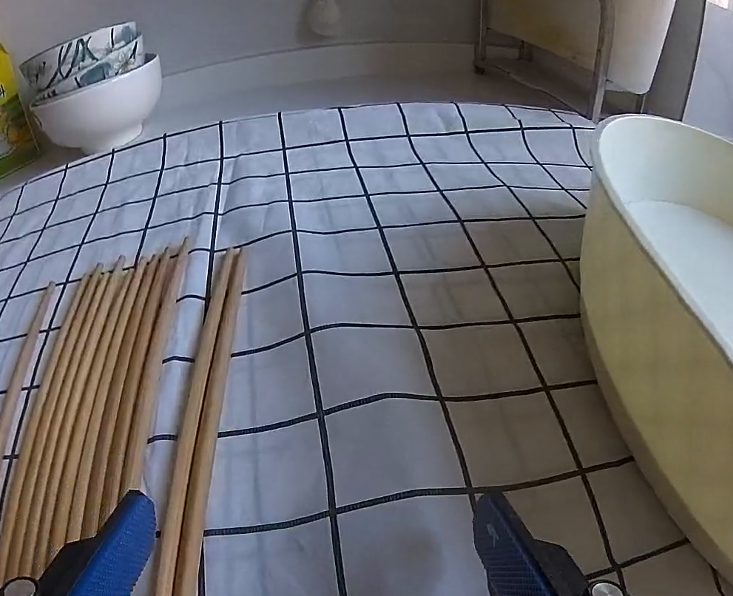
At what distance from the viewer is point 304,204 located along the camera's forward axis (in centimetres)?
27.2

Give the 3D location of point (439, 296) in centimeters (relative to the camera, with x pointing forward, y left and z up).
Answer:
(21.4, -3.4, 0.1)

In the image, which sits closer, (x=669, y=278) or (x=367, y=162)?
(x=669, y=278)

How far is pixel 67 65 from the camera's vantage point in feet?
0.95

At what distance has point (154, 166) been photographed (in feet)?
1.05

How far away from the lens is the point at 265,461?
0.490ft

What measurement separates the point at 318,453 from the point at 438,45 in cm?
52.8

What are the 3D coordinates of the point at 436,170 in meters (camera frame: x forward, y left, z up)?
(0.307, -0.050, 0.090)

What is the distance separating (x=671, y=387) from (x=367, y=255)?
0.16m

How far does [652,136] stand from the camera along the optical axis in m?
0.22

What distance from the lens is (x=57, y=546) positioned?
0.11 meters

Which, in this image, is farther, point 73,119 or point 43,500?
point 73,119

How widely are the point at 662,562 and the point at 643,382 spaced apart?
66mm

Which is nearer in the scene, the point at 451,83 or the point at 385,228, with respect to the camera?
the point at 385,228

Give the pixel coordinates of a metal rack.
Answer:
[604,35]

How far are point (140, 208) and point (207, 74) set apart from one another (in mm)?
262

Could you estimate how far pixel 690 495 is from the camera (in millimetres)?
110

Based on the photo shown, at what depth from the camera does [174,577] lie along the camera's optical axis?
0.374 ft
